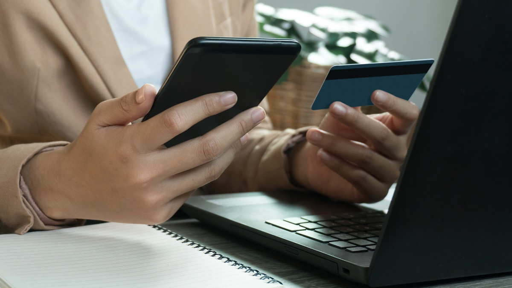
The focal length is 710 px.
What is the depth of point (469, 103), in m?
0.393
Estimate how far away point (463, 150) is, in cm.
40.2
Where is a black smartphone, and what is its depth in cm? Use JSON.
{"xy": [223, 75], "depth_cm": 46.5}
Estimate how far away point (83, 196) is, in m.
0.507
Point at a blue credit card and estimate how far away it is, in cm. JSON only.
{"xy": [369, 81], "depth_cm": 55.2}
